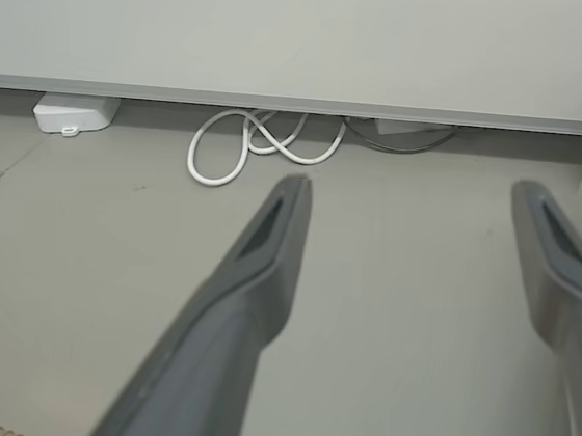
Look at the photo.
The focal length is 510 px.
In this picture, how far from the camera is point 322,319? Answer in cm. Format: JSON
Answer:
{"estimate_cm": 50.9}
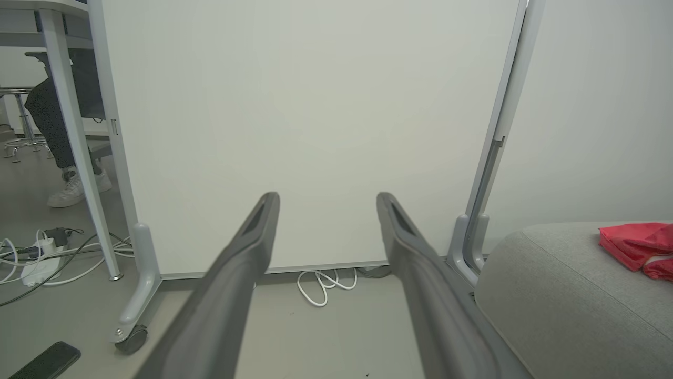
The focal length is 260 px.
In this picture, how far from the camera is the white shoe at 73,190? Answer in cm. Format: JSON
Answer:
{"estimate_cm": 123.7}
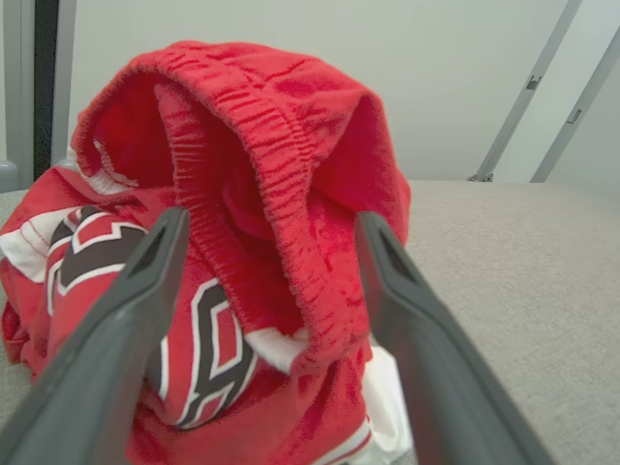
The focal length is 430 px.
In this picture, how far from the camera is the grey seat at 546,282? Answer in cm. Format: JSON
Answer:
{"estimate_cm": 36.8}
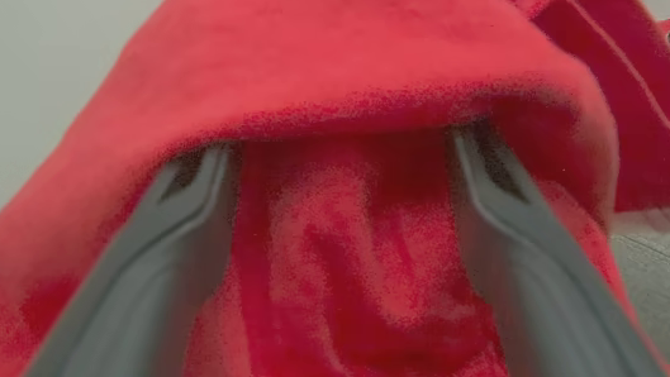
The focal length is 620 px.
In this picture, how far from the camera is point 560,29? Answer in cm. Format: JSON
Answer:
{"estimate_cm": 10.9}
